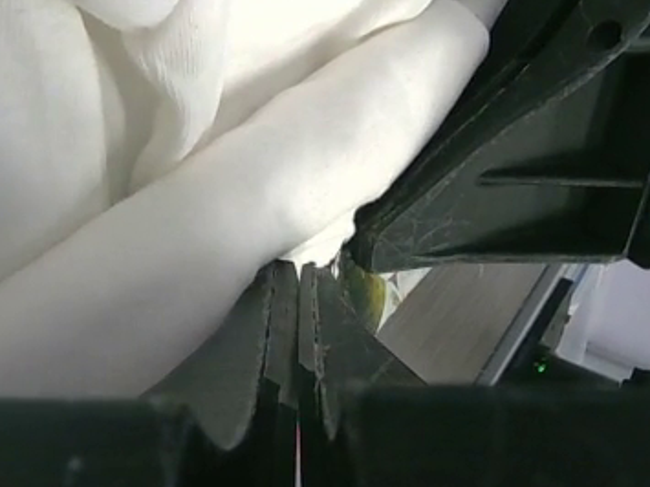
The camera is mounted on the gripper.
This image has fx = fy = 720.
Going straight from the surface at (630, 165) to the surface at (449, 44) covers 6.3 centimetres.
Measured from the camera, the farther of the surface at (136, 251) and the surface at (396, 52) is the surface at (396, 52).
The z-distance from the camera to the surface at (476, 215) is 18.8 centimetres.
The camera is separated from the surface at (449, 44) by 17.4 centimetres.
The camera sees the surface at (630, 165) at a depth of 19.5 centimetres.
The depth of the surface at (420, 173) is 17.7 centimetres.
The 3D distance between the surface at (530, 22) and the surface at (396, 52) comes to 4.8 centimetres.
